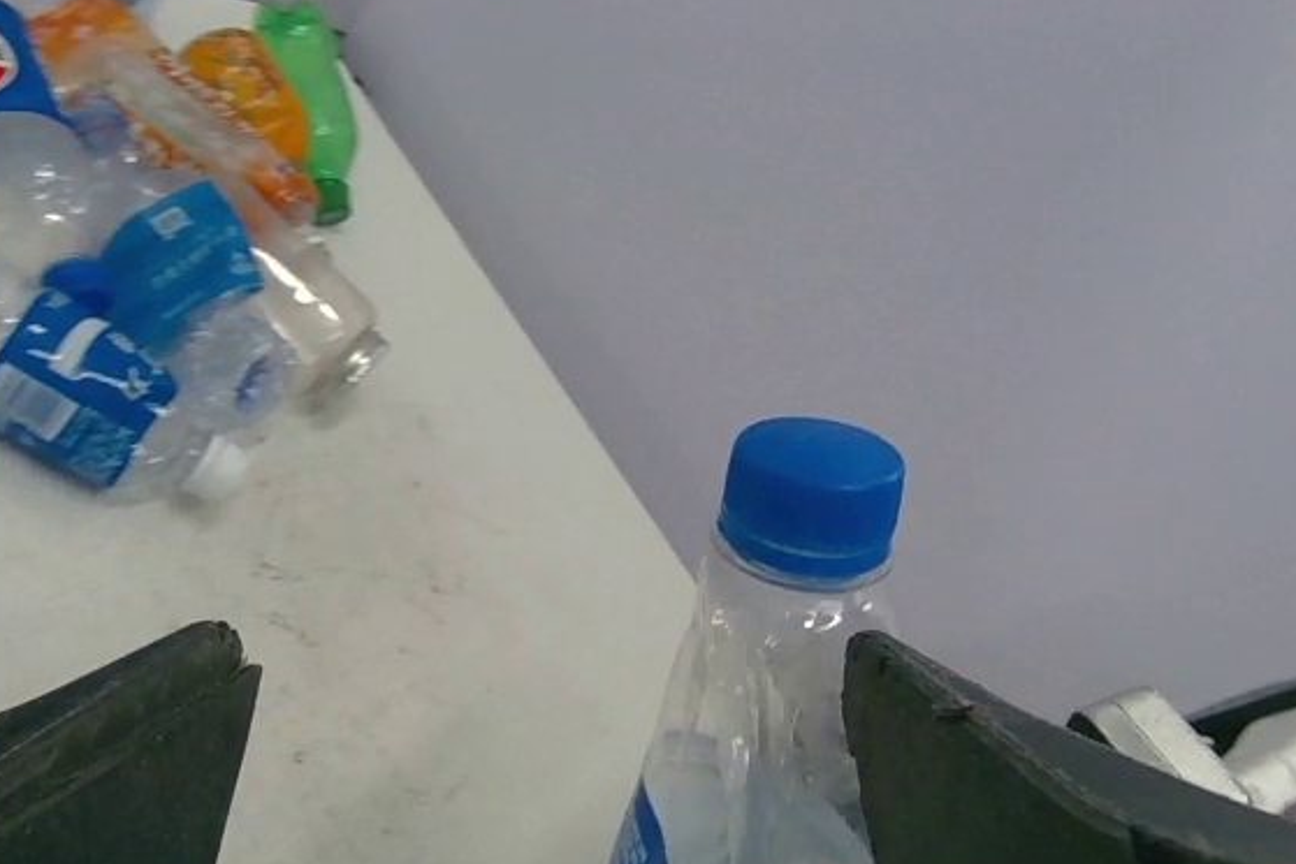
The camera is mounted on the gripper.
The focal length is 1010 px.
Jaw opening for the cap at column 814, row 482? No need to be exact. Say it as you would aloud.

Three centimetres

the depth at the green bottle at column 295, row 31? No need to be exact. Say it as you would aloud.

Sixty-nine centimetres

